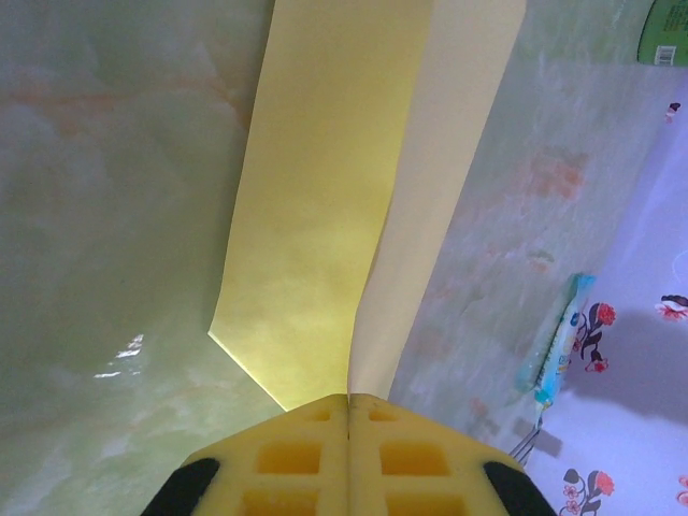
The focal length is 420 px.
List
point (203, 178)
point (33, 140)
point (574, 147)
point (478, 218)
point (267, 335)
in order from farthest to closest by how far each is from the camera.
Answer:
point (574, 147), point (478, 218), point (267, 335), point (203, 178), point (33, 140)

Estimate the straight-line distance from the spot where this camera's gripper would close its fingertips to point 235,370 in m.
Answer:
0.04

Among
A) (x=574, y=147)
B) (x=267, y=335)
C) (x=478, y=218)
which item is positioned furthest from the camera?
(x=574, y=147)

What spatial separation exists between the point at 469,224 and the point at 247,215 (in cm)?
12.8

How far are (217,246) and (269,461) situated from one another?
0.160 ft

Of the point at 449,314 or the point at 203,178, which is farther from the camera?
the point at 449,314

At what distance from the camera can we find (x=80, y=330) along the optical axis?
0.266ft

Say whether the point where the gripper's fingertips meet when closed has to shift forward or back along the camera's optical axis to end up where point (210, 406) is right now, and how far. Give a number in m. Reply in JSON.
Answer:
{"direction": "forward", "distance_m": 0.018}

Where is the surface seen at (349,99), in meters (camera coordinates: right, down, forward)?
(0.001, -0.038, 0.101)

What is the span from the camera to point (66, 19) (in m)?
0.06

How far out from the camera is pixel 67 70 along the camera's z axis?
0.215ft

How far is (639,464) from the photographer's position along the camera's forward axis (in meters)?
0.58

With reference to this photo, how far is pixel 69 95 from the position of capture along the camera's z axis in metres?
0.07

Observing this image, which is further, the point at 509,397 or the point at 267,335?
the point at 509,397

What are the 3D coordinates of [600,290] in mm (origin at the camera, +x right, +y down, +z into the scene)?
(376, 48, 614)

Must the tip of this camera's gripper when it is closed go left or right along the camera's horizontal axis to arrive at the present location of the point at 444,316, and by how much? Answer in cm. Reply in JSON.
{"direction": "right", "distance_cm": 5.0}

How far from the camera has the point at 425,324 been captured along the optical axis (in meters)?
0.20

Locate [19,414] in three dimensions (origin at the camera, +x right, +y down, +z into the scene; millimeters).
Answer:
(-60, 29, 78)

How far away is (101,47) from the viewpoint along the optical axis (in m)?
0.07

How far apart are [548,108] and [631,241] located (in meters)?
0.47

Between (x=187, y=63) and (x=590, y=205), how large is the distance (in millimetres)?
395

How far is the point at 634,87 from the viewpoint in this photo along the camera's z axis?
13.95 inches

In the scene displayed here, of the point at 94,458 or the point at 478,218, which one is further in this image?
the point at 478,218

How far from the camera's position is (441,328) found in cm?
21.6

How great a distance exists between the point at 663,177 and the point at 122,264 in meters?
0.69

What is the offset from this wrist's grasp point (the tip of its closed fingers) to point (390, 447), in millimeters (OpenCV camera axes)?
(7, 2, -24)

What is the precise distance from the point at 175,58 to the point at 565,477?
30.25 inches
